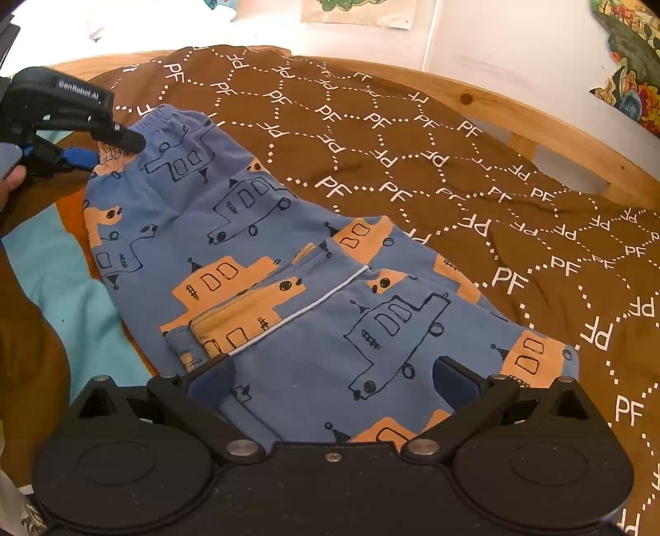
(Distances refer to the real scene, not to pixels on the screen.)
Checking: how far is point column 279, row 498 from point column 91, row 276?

approximately 8.0 inches

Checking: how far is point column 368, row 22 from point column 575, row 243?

approximately 21.0 inches

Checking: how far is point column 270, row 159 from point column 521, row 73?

approximately 17.7 inches

